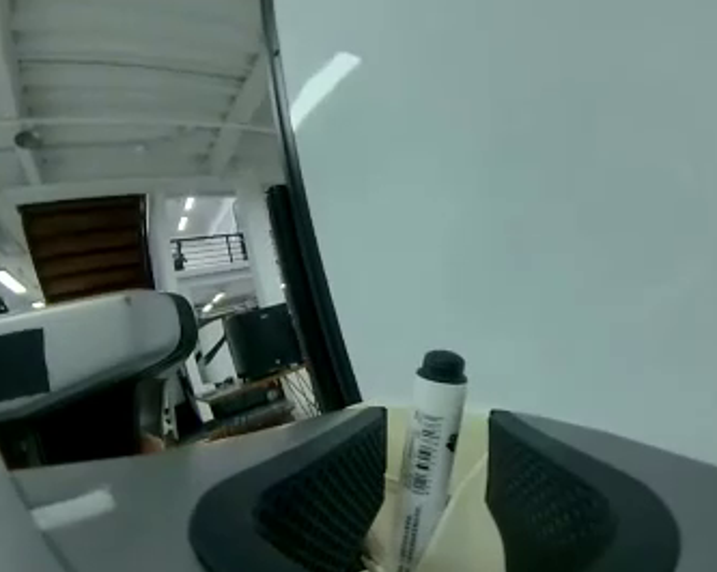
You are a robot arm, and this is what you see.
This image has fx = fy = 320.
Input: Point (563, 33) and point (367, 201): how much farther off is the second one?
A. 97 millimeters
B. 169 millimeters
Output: A
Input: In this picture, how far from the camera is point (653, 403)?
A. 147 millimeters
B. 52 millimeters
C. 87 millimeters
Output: C
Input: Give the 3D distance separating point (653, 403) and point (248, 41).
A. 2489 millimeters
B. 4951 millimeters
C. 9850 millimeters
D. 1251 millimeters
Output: A
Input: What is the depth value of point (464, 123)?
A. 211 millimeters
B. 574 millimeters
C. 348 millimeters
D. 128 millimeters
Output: D
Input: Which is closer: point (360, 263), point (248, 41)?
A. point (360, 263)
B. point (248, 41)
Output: A
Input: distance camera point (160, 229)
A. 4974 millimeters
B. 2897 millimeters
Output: B
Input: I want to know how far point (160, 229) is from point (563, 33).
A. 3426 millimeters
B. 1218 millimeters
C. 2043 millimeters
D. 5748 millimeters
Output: A
